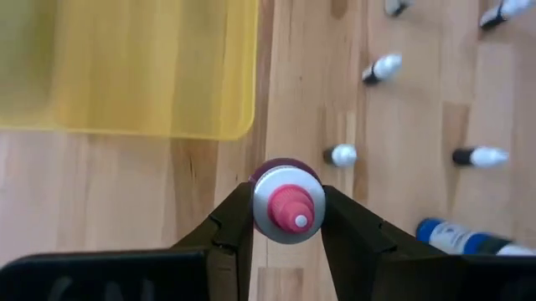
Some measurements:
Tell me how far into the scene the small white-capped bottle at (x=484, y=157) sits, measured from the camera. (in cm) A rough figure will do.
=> 24 centimetres
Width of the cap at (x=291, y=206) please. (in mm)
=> 15 millimetres
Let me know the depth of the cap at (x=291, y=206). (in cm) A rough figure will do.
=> 9 centimetres
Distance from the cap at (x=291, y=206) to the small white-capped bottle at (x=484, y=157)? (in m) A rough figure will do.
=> 0.24 metres
